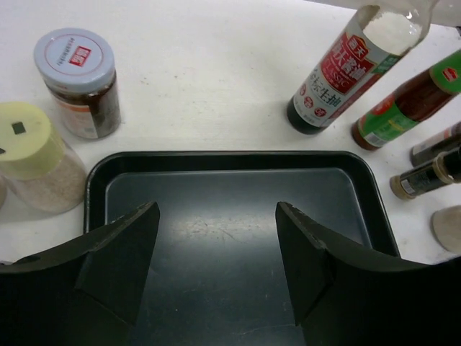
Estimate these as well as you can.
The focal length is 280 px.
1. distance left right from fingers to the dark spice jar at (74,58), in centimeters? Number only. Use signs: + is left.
12
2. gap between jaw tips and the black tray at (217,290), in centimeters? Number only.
17
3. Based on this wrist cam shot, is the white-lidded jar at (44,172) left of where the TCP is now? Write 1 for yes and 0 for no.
1
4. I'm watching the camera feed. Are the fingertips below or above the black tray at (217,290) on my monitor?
above
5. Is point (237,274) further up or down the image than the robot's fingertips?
down
